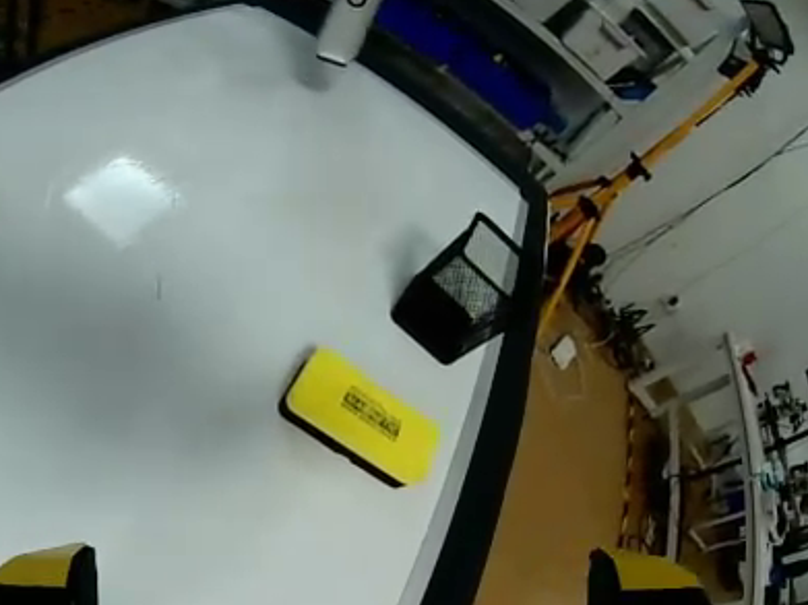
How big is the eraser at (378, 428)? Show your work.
Real span ≈ 11.2 cm
Edges: (296, 375), (431, 463)
Apparent span = √((431 − 296)² + (463 − 375)²) = 161 px
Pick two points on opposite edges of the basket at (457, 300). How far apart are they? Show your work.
Real span ≈ 7.7 cm
Edges: (433, 261), (504, 331)
Apparent span = √((504 − 433)² + (331 − 261)²) = 100 px
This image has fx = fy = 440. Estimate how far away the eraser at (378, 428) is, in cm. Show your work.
Depth = focal length × real span ÷ apparent span = 440 × 11.2 ÷ 161 = 30.6 cm
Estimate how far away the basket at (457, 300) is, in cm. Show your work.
Depth = focal length × real span ÷ apparent span = 440 × 7.7 ÷ 100 = 33.9 cm
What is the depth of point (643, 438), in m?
2.08
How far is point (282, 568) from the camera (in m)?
0.24
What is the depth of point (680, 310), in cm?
223.5
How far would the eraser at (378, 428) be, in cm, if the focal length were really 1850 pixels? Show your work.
Depth = focal length × real span ÷ apparent span = 1850 × 11.2 ÷ 161 = 128.7 cm
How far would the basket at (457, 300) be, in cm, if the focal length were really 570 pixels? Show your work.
Depth = focal length × real span ÷ apparent span = 570 × 7.7 ÷ 100 = 43.9 cm
